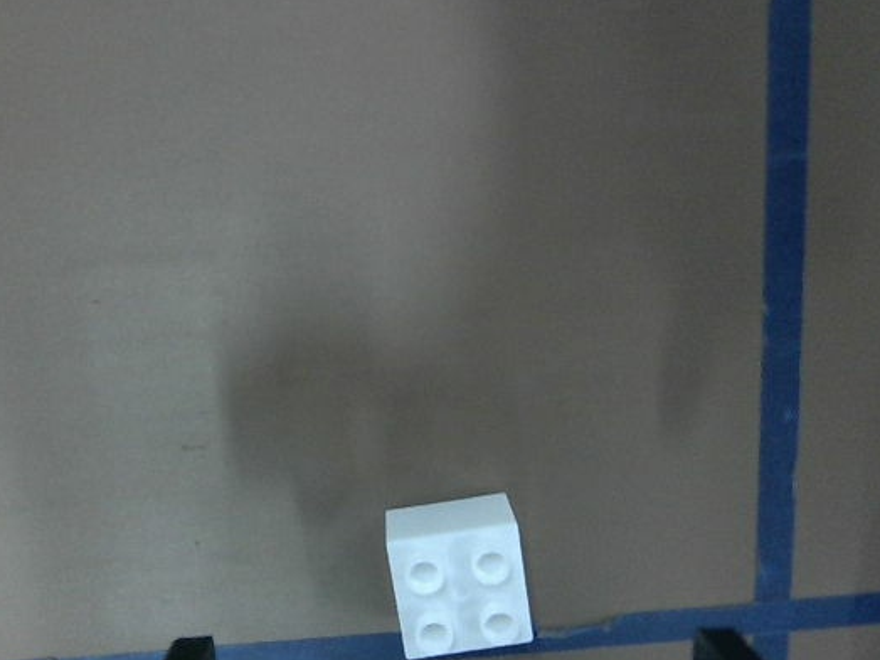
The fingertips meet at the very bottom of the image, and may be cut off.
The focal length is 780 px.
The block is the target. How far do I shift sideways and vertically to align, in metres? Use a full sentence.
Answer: For the TCP to aim directly at the block, the required in-plane correction is 0.003m to the right and 0.011m up.
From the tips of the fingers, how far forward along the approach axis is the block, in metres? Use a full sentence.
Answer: The block lies ahead of the gripper tips, along the gripper axis, by 0.029m.
